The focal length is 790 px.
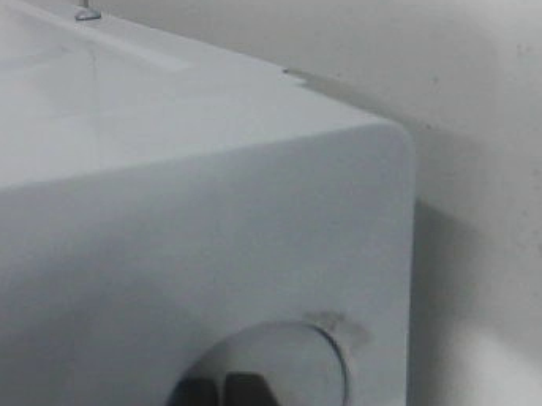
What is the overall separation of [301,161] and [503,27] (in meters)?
0.040

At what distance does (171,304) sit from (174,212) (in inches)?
0.52

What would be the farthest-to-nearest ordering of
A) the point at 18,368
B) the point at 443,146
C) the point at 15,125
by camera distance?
the point at 443,146
the point at 15,125
the point at 18,368

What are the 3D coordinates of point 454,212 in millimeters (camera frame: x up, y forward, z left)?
(-2, 143, -32)

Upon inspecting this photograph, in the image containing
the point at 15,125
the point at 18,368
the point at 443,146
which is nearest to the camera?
the point at 18,368

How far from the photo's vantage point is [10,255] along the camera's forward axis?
96mm

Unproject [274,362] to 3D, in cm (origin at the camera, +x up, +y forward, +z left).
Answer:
(-2.4, 12.1, 0.0)

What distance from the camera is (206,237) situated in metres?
0.109

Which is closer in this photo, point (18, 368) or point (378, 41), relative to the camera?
point (18, 368)

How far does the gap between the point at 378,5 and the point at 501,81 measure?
0.036 m

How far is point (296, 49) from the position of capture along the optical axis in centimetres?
18.5

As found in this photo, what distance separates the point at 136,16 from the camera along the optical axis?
0.917 feet

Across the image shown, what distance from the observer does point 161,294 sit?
10.8 centimetres

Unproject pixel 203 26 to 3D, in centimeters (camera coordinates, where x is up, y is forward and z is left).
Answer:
(5.1, 23.1, 2.0)

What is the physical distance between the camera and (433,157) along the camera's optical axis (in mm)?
146

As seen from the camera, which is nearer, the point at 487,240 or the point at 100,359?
the point at 100,359

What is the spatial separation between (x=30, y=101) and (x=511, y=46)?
0.081 metres

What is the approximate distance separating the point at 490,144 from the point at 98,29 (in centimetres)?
14.1

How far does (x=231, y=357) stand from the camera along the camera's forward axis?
0.117m

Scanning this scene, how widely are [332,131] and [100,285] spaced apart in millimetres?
41

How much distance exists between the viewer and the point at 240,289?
11.4 centimetres

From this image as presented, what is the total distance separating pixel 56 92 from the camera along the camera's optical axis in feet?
0.486

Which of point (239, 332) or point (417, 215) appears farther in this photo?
point (417, 215)
